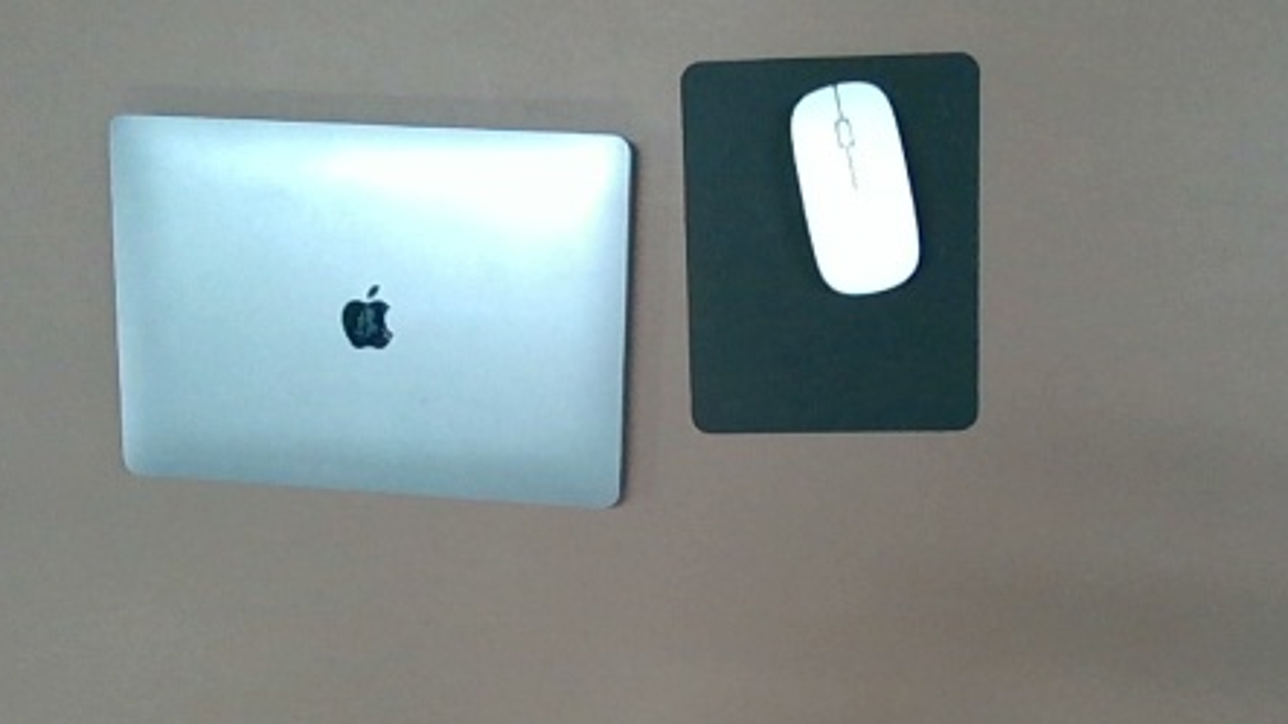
(1) Hey, quick one: which is bigger in the real world, the mouse or the silver laptop?
Solution: silver laptop
(2) Horizontally in the photo, is the path from the silver laptop to the mouse to the right or to the left?
Solution: right
(3) Which way, up or down in the image, would the mouse have to slide to end up at the silver laptop?
Solution: down
